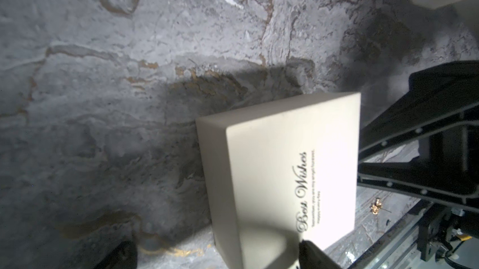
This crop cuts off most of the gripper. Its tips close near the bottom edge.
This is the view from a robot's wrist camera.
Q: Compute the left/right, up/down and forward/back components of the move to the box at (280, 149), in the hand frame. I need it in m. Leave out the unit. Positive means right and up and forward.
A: (+0.027, +0.050, +0.010)
